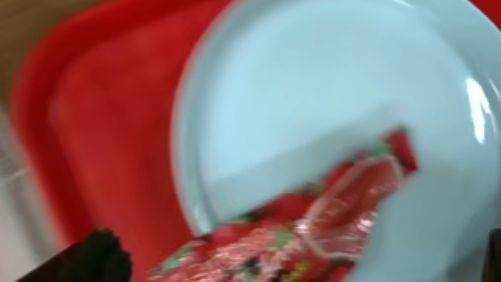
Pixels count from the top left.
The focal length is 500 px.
**How far should the hand move laterally to line up with the plate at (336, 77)? (in centimeters) Number only. Use signs: + is left.**
-1.7

**How far across, left or right, is the wrapper from the jaws? (in centimeters) Number only. Count left as positive.**
0.5

